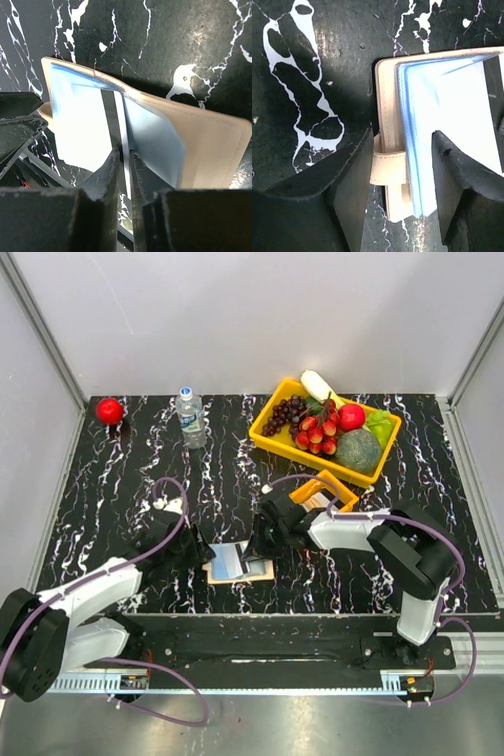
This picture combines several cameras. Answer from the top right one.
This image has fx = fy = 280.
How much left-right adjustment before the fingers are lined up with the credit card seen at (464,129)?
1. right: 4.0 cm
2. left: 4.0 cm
1
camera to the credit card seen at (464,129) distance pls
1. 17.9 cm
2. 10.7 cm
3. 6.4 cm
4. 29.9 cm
1
